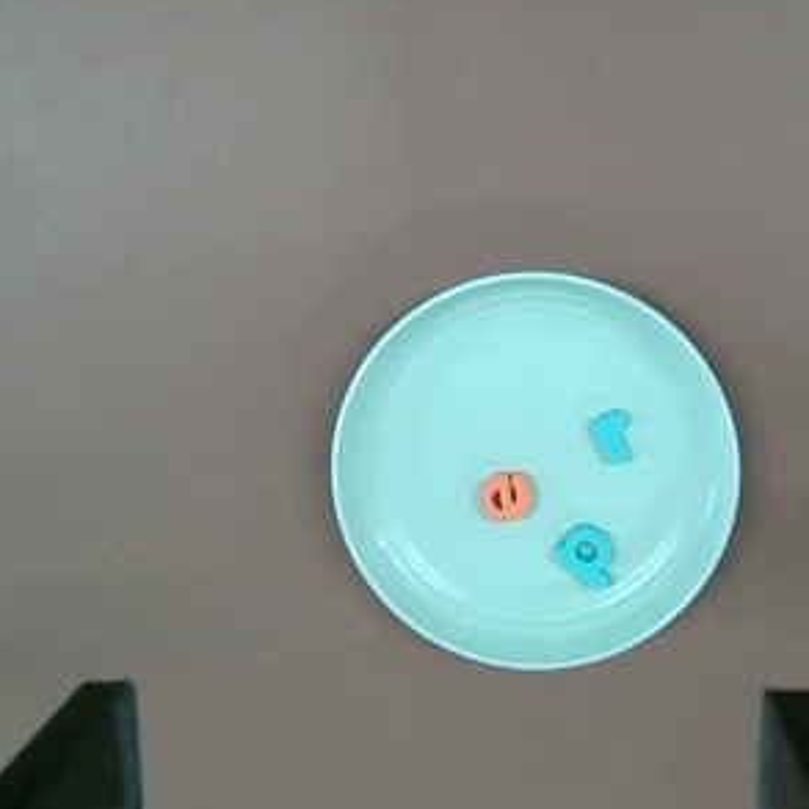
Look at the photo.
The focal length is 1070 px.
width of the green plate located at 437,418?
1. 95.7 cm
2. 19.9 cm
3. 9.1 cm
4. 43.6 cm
2. 19.9 cm
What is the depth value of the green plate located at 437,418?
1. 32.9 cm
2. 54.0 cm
2. 54.0 cm
